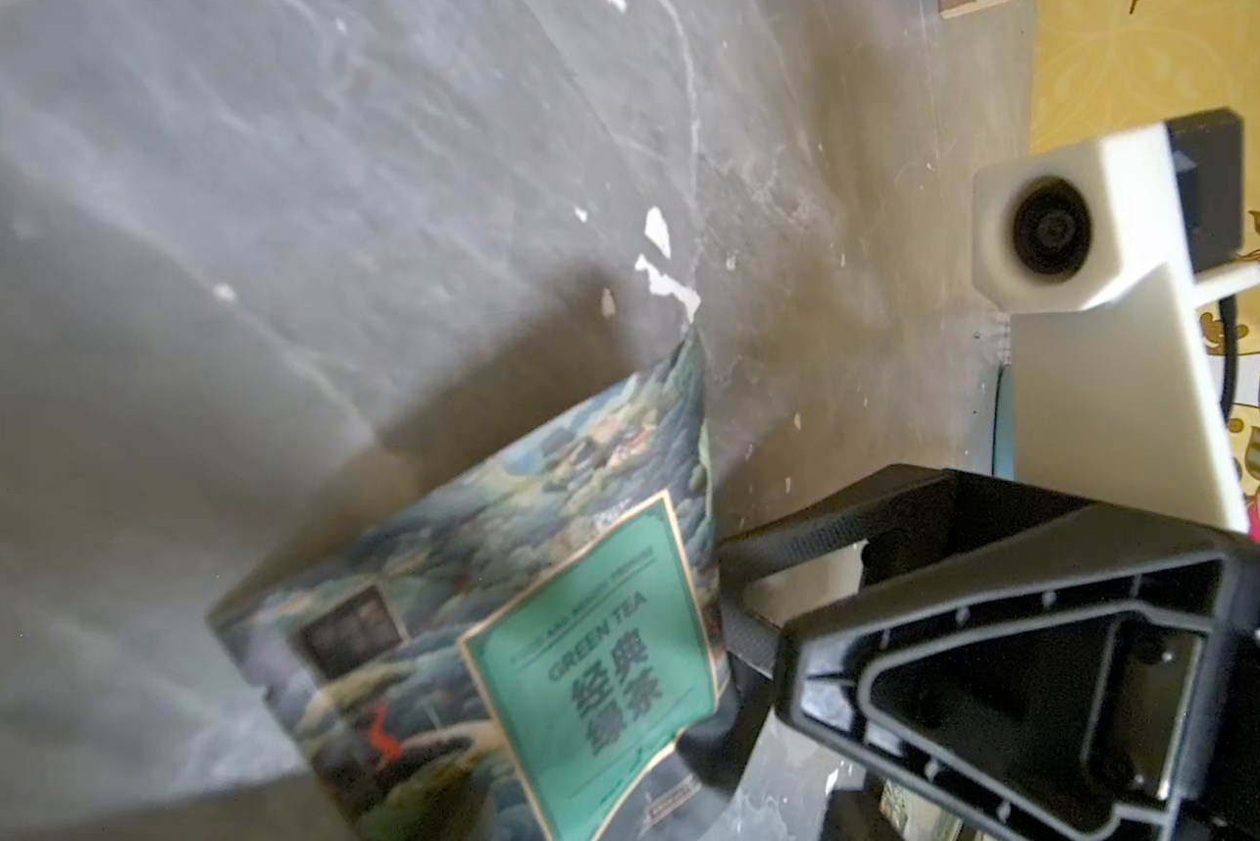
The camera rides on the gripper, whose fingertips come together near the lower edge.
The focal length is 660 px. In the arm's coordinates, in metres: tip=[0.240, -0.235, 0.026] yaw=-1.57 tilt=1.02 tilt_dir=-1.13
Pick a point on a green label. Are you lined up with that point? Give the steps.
Green label: pixel (586, 689)
Where the gripper would land, going straight down: (543, 780)
Error right in the picture ~ 0.009 m
Error up in the picture ~ 0.012 m
Picture right, in the arm's axes = (cos(yaw), sin(yaw)) = (cos(-1.57), sin(-1.57)) = (0.001, -1.000)
Picture up, in the arm's axes = (-sin(yaw), cos(yaw)) = (1.000, 0.001)
Move = error right * picture right + error up * picture up = 0.009 * (0.001, -1.000) + 0.012 * (1.000, 0.001) = (0.012, -0.009) m
New position = tip + move = (0.240, -0.235) + (0.012, -0.009) = (0.252, -0.244) m
Length of the move = sqrt(0.012**2 + (-0.009)**2) = 0.015 m
Lined up (within 0.02 m)? 0.015 < 0.02, so yes
